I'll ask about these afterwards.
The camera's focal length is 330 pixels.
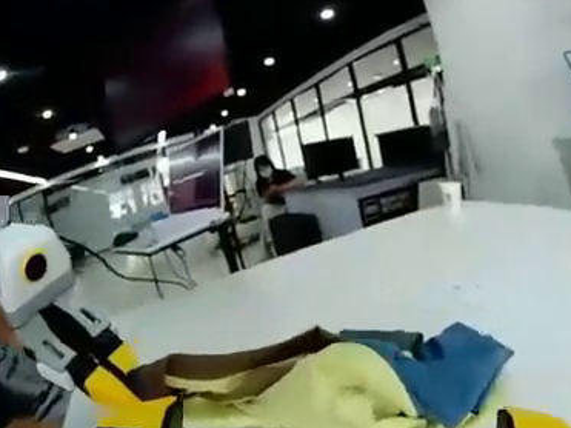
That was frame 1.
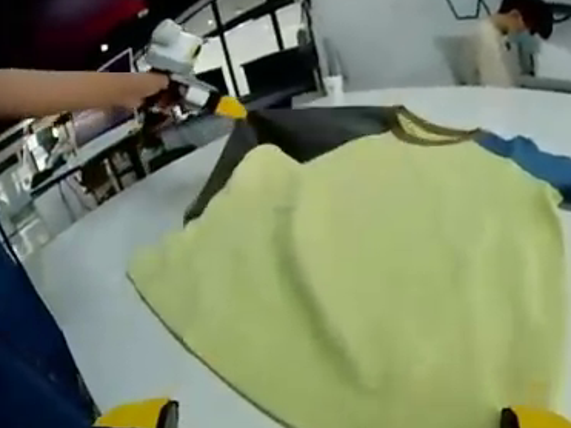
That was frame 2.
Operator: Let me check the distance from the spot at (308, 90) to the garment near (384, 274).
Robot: 286 centimetres
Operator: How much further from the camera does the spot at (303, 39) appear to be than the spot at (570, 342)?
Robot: 250 centimetres
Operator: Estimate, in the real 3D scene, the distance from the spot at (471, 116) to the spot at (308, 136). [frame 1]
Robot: 357 centimetres
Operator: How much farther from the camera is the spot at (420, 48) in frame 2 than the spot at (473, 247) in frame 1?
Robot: 174 centimetres
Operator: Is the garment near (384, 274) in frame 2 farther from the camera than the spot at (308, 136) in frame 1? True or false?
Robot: false
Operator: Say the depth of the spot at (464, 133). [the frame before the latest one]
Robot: 233 centimetres
